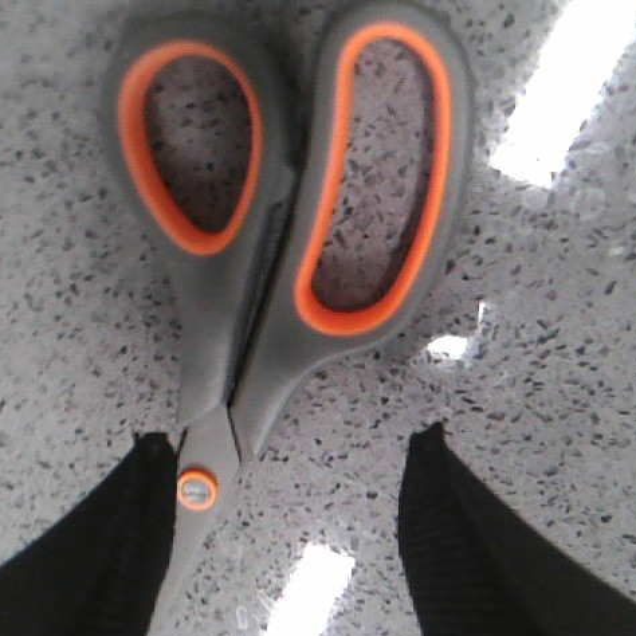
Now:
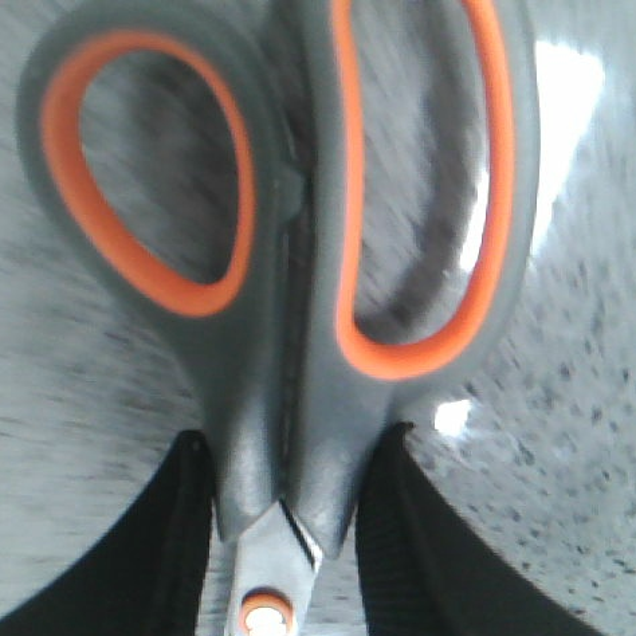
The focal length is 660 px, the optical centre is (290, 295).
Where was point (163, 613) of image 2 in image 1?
on the gripper
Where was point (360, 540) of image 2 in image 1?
on the gripper
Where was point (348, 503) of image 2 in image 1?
moved
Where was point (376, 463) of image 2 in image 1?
on the gripper
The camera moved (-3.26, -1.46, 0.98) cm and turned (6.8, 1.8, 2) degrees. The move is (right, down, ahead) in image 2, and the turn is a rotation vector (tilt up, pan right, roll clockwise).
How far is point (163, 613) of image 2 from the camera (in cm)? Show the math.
Same point in image 1: it moves with the camera, so can't triangulate
Depth by eye ≈ 6.6 cm
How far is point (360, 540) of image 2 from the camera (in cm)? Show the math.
Same point in image 1: it moves with the camera, so can't triangulate
Depth by eye ≈ 10.8 cm
